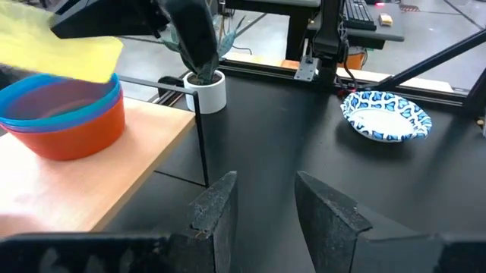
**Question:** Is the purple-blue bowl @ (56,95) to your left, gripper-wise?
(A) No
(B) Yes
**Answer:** B

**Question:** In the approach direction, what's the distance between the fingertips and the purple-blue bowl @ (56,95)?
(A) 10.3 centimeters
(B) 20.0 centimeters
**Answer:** B

